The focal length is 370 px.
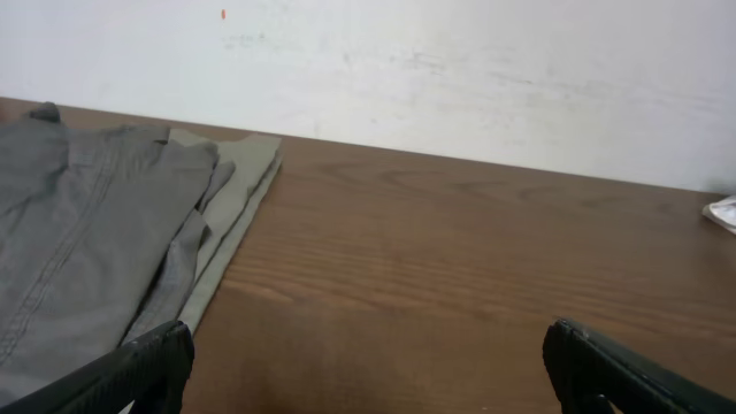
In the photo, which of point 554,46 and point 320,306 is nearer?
point 320,306

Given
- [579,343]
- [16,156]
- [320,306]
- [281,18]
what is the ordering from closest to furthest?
[579,343]
[320,306]
[16,156]
[281,18]

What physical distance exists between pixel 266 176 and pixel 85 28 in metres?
0.343

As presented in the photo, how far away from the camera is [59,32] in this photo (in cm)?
51.8

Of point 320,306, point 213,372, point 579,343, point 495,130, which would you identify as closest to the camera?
point 579,343

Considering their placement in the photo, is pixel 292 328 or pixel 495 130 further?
pixel 495 130

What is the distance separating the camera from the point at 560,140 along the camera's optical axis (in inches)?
24.28

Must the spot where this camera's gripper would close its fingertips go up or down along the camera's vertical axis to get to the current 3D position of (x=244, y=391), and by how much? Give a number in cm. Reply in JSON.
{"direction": "down", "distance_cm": 8.8}

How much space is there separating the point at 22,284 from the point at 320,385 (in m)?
0.222

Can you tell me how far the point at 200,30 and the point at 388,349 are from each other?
49.3cm

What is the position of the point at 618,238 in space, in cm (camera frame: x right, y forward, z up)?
(32.4, 48.6, -4.1)

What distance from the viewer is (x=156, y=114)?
58.3 centimetres

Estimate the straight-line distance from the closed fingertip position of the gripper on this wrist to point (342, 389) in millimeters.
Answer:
187

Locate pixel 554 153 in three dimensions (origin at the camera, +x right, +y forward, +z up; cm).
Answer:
(31.1, 62.9, 9.1)

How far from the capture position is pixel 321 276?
13.68 inches

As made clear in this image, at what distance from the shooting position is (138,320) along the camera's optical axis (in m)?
0.260

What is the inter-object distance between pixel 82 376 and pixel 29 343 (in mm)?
236

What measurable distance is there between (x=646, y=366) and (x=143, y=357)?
0.321ft

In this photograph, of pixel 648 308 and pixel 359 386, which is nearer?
pixel 359 386

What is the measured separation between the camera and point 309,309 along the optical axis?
1.022 ft

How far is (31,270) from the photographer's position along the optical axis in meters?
0.271

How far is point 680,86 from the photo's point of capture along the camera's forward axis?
57.0cm

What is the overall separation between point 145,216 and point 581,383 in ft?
1.160

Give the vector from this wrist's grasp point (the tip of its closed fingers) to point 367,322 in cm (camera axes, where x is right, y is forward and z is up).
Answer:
(-0.2, 21.5, -6.2)

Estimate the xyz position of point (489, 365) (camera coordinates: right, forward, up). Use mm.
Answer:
(93, 291, -124)

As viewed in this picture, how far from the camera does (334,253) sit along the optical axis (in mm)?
378

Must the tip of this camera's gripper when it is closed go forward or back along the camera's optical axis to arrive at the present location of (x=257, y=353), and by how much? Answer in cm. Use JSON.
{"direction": "forward", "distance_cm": 17.5}
